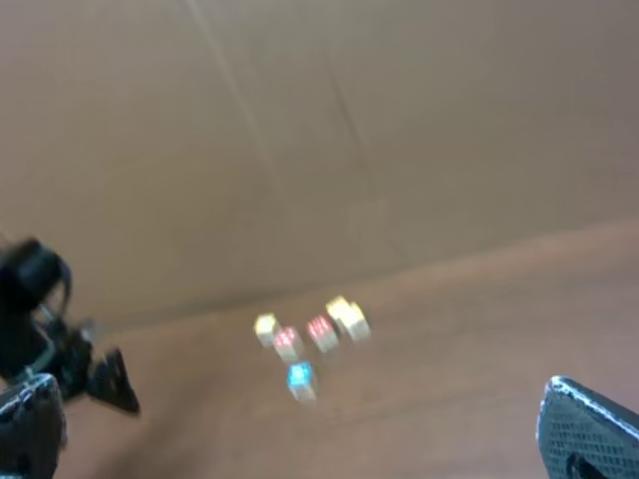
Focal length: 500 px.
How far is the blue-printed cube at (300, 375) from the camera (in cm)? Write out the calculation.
Real size ≈ 5.4 cm
Opposite edges: (299, 362), (302, 400)
Size in pixels = sqrt((302 - 299)^2 + (400 - 362)^2) = 38 px
Depth = focal length * real size / size in pixels = 500 * 5.4 / 38 = 71.1 cm
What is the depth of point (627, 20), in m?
0.562
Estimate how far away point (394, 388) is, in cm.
61.2
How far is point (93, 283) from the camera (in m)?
1.048
